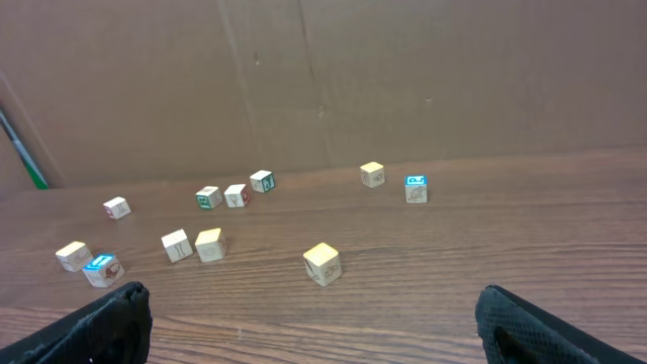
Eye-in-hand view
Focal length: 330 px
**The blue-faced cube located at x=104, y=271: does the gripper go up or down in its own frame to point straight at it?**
down

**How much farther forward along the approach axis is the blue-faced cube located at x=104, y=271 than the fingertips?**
about 0.261 m

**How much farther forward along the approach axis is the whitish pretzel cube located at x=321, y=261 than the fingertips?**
about 0.212 m

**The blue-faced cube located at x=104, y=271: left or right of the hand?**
left

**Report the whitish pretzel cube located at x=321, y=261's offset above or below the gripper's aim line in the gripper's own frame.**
down: 0.153 m

